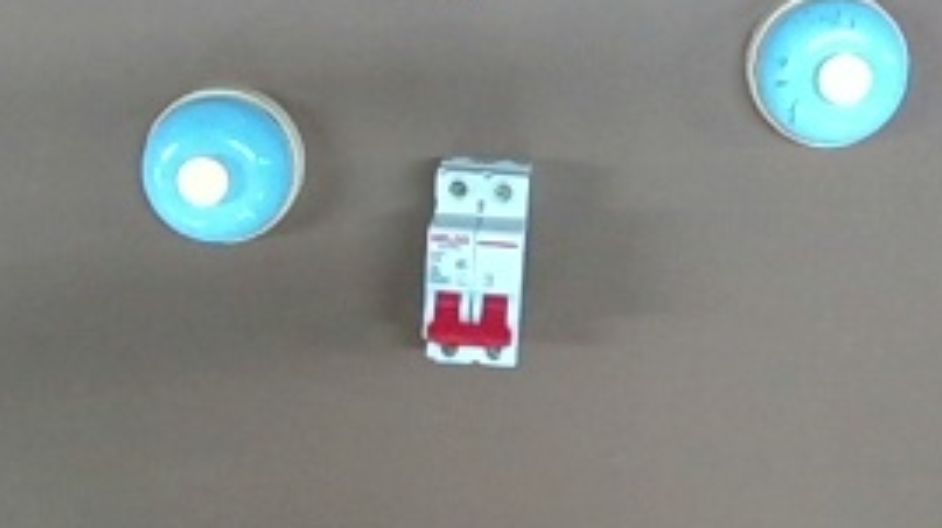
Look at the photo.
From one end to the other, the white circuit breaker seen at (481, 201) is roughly 76 mm.
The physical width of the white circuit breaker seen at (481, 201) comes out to 35 mm.
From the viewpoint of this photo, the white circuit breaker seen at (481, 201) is 521 mm away.
